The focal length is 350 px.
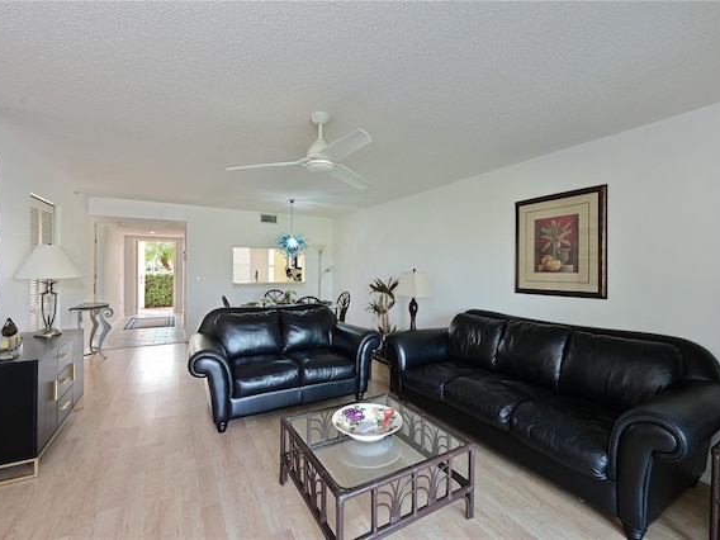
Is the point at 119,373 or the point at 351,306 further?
the point at 351,306

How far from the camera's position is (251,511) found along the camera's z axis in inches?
78.2

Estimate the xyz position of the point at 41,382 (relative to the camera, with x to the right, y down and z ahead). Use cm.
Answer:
(-212, 75, 235)

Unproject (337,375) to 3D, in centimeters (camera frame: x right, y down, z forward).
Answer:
(-21, 103, 335)

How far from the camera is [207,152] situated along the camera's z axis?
333 centimetres

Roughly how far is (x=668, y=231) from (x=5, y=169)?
522 centimetres

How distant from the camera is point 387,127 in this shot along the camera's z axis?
2670mm

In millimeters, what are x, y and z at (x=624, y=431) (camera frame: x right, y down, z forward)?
(1389, 849, 1781)

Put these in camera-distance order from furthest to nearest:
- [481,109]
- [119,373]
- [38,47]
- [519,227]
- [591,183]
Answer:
[119,373] > [519,227] > [591,183] > [481,109] > [38,47]

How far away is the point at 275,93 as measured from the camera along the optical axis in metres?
2.15

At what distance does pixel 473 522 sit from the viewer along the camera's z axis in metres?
1.89

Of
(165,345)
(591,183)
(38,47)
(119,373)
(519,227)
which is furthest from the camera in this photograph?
(165,345)

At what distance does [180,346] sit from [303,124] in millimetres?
4971

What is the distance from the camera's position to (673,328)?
245 centimetres

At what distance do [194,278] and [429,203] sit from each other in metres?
4.48

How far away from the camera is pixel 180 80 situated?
2027 millimetres

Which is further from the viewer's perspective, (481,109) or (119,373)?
(119,373)

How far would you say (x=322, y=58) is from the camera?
1789 mm

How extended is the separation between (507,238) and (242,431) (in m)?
3.19

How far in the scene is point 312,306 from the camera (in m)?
4.39

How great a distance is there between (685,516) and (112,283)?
10.0 meters

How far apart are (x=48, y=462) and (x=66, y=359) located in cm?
77

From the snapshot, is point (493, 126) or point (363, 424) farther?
point (493, 126)
